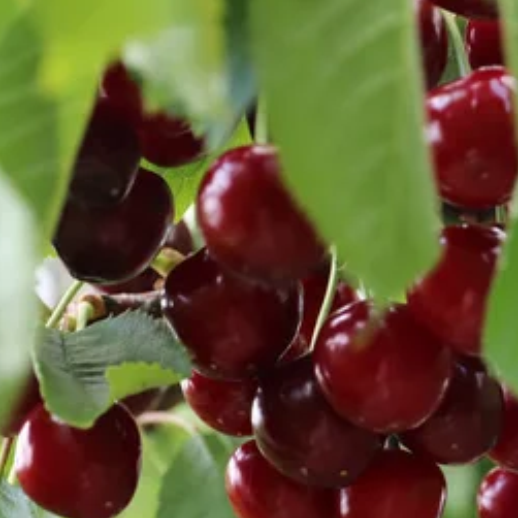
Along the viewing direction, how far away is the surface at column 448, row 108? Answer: It's 39.7 centimeters away.
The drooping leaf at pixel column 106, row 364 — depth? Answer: About 43.9 centimeters.
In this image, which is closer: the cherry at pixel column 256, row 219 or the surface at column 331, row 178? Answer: Pretty sure it's the surface at column 331, row 178.
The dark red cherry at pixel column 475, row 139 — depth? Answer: 39.5 centimeters, roughly.
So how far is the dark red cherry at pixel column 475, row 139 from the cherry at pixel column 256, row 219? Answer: The distance is about 4.1 centimeters.
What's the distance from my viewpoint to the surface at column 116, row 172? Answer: I'd say 40.7 centimeters.
